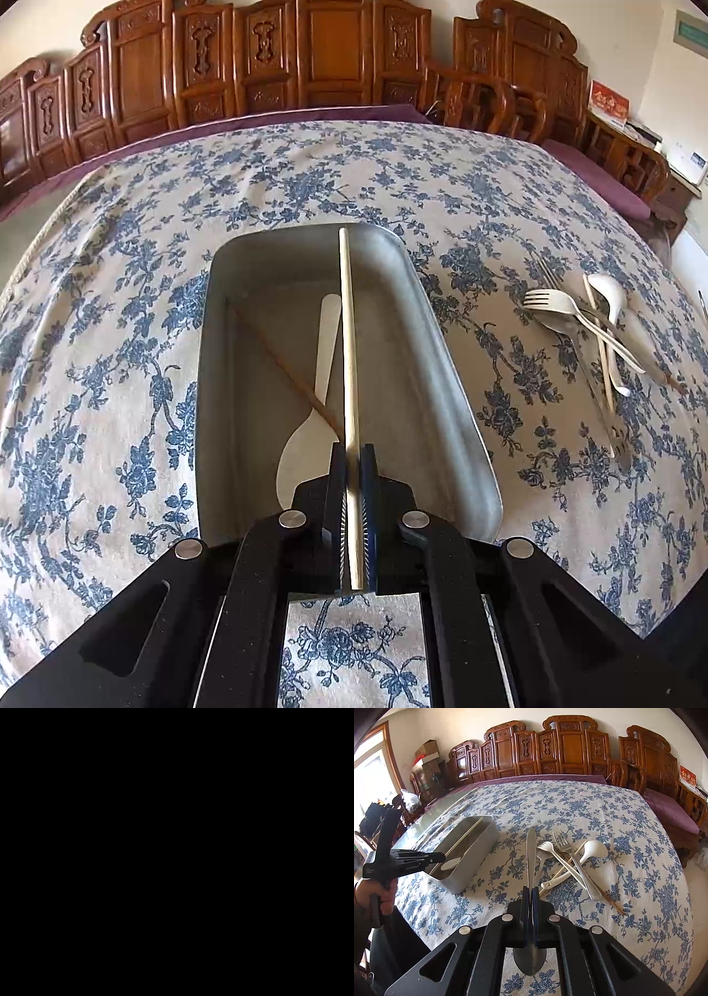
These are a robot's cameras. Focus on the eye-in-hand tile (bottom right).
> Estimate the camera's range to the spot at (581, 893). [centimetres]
21.4 centimetres from the camera.
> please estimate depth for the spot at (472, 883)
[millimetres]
Depth: 266 millimetres.
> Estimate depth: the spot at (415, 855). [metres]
Its depth is about 0.208 metres.
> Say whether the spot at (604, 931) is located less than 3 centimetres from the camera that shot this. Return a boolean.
false
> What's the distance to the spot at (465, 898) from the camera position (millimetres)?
243 millimetres or so.
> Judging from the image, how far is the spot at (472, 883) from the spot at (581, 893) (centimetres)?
About 21.4 centimetres apart.
